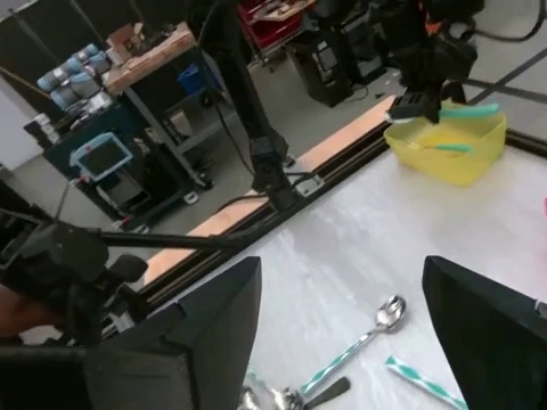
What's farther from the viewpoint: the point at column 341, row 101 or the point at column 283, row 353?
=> the point at column 341, row 101
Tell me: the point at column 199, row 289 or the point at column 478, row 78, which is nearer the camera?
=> the point at column 199, row 289
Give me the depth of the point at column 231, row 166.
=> approx. 10 feet
